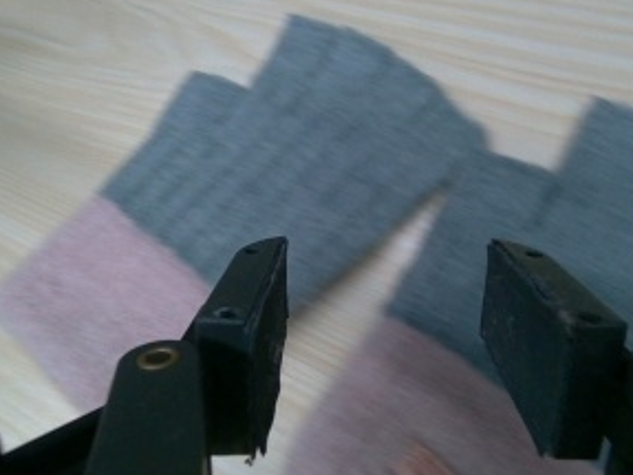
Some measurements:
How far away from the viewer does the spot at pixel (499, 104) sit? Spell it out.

Seventeen centimetres.

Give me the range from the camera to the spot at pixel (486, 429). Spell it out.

Twelve centimetres.

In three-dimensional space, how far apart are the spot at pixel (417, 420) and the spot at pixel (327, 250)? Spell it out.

Six centimetres.

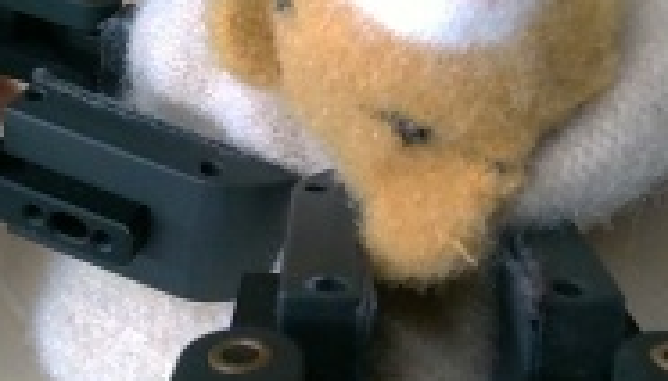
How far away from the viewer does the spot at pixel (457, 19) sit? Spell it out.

Nine centimetres.

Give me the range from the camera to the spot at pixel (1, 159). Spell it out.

Eleven centimetres.

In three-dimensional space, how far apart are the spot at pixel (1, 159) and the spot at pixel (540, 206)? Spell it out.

Seven centimetres.

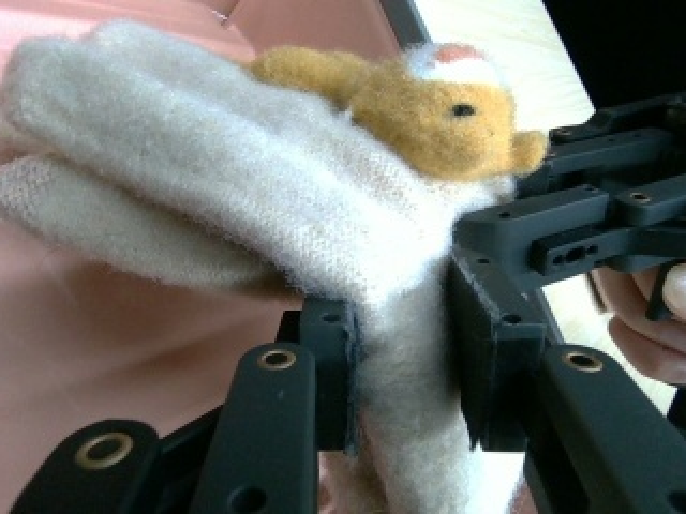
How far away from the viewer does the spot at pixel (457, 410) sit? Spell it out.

Nine centimetres.

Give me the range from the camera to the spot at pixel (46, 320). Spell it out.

Fifteen centimetres.

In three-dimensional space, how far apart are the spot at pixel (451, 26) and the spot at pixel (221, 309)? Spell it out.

Thirty-five centimetres.

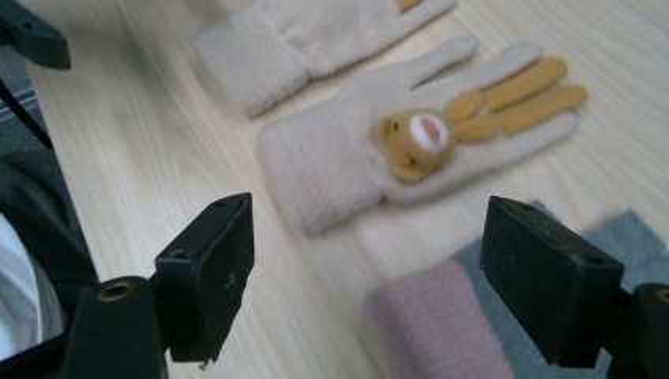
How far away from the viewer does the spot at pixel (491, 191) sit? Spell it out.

Twenty centimetres.

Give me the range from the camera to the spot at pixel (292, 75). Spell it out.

Twenty-two centimetres.

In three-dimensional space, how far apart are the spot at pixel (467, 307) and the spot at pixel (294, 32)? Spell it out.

Twenty centimetres.

